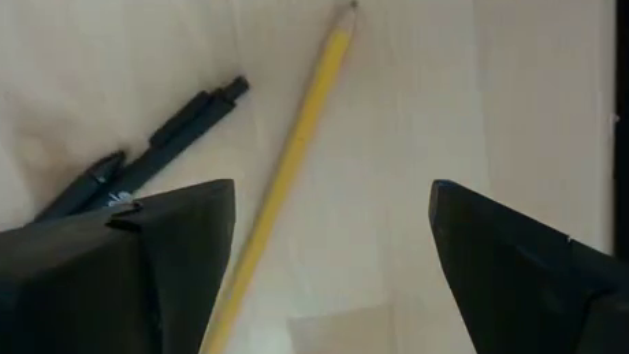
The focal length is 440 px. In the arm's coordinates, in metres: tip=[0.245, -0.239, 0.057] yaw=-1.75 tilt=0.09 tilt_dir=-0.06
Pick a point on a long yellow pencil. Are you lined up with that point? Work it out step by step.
Long yellow pencil: pixel (296, 140)
Going straight down, the gripper lands at: (308, 132)
Error right in the image ≈ -0.004 m
Error up in the image ≈ -0.004 m
Image right, in the arm's axes = (cos(yaw), sin(yaw)) = (cos(-1.75), sin(-1.75)) = (-0.178, -0.984)
Image up, in the arm's axes = (-sin(yaw), cos(yaw)) = (0.984, -0.178)
Move = error right * image right + error up * image up = -0.004 * (-0.178, -0.984) + (-0.004) * (0.984, -0.178) = (-0.003, 0.005) m
Goal = tip + move = (0.245, -0.239) + (-0.003, 0.005) = (0.242, -0.234) m
Distance to move = sqrt((-0.003)^2 + 0.005^2) = 0.006 m
Lined up (within 0.02 m)? 0.006 < 0.02, so yes
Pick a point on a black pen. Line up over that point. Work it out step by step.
Black pen: pixel (159, 146)
Going straight down, the gripper lands at: (308, 132)
Error right in the image ≈ -0.058 m
Error up in the image ≈ -0.006 m
Image right, in the arm's axes = (cos(yaw), sin(yaw)) = (cos(-1.75), sin(-1.75)) = (-0.178, -0.984)
Image up, in the arm's axes = (-sin(yaw), cos(yaw)) = (0.984, -0.178)
Move = error right * image right + error up * image up = -0.058 * (-0.178, -0.984) + (-0.006) * (0.984, -0.178) = (0.004, 0.058) m
Goal = tip + move = (0.245, -0.239) + (0.004, 0.058) = (0.249, -0.181) m
Distance to move = sqrt(0.004^2 + 0.058^2) = 0.058 m
Lined up to begin with (within 0.02 m)? 0.058 >= 0.02, so no
